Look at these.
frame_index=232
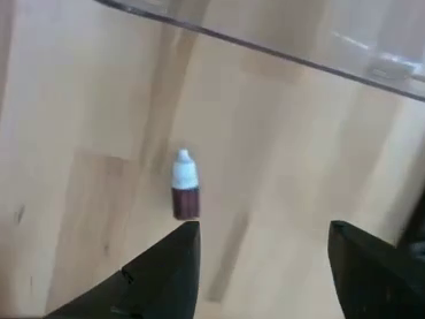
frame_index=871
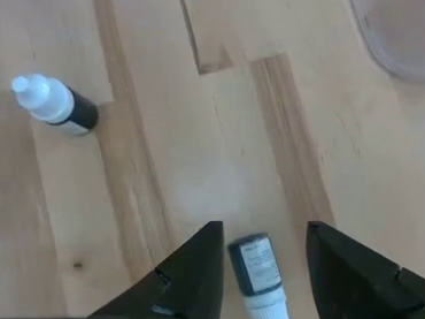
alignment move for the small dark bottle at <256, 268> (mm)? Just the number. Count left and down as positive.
[+2, +34]
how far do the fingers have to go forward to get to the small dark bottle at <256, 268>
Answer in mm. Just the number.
37
